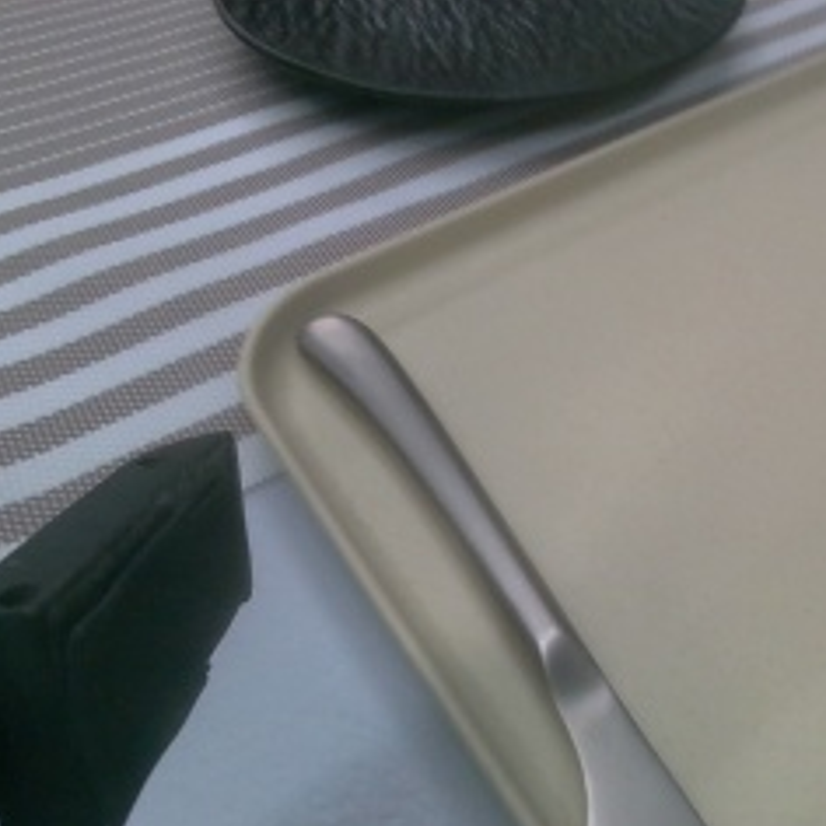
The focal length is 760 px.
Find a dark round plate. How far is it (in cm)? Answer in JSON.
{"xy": [418, 47], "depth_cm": 28.3}
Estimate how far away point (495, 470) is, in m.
0.180
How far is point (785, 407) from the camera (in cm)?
19.3
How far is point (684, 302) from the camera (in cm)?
21.3
